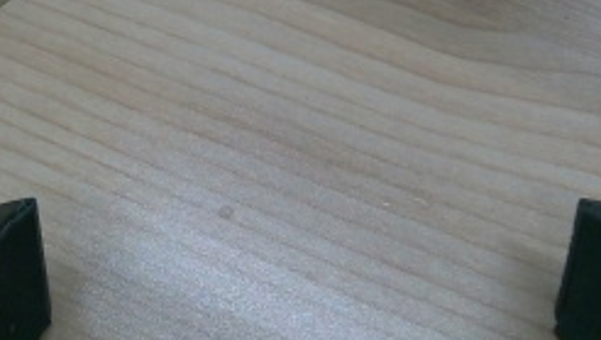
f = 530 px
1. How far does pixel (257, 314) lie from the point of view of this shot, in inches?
3.8 in from the camera.
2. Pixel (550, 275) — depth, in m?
About 0.105 m from the camera.
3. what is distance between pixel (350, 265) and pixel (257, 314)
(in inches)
They're about 0.8 in apart.
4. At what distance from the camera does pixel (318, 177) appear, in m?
Somewhere near 0.110 m.
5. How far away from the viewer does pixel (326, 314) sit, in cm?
Somewhere near 9.7 cm.
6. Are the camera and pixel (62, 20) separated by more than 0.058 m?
Yes.
